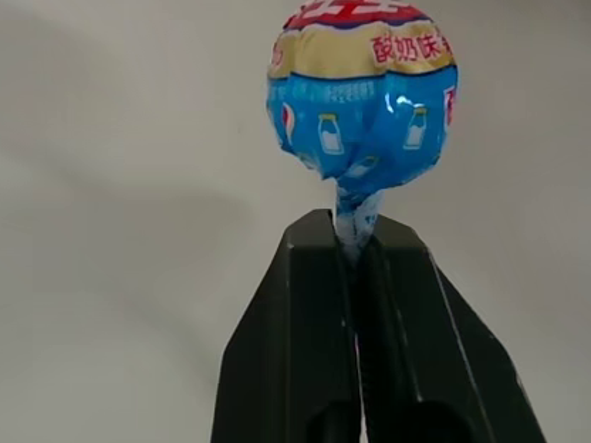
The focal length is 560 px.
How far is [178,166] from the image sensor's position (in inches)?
4.76

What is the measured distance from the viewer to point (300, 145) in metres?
0.077

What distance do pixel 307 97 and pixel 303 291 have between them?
0.026 metres

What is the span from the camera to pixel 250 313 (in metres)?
0.072

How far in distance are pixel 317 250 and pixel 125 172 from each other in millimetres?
58

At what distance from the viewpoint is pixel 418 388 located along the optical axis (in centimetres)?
6.1

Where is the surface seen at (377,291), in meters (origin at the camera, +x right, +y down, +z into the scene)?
(0.011, 0.009, 0.076)

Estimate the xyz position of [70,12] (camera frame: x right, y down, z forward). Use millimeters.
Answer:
(-47, -44, 114)

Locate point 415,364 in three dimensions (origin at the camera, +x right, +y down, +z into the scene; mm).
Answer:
(13, 16, 64)

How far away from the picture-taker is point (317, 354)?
64mm

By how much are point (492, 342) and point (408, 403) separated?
0.015 meters

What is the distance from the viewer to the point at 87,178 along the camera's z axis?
12.1 centimetres

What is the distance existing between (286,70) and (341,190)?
0.063ft

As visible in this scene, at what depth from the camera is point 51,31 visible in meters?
0.115

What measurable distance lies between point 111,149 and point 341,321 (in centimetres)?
7.4

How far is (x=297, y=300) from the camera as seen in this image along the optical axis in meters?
0.072

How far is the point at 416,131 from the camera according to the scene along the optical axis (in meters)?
0.075
